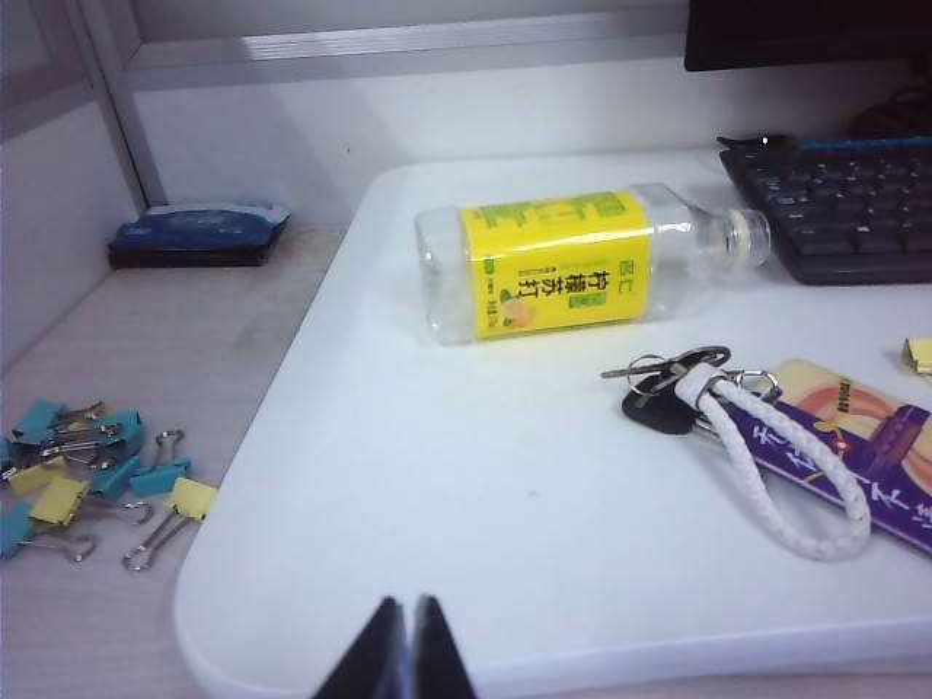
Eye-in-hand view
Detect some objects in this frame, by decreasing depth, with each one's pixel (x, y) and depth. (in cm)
- blue tissue pack: [206, 233], 55.2 cm
- black monitor: [721, 34], 43.4 cm
- black keyboard: [848, 211], 36.9 cm
- teal binder clip: [34, 428], 36.4 cm
- teal binder clip: [121, 446], 35.0 cm
- yellow binder clip: [25, 481], 33.2 cm
- teal binder clip: [163, 475], 33.0 cm
- teal binder clip: [111, 482], 32.7 cm
- yellow binder clip: [190, 500], 31.7 cm
- yellow binder clip: [61, 498], 31.4 cm
- teal binder clip: [18, 530], 30.3 cm
- clear plastic bottle: [498, 270], 29.8 cm

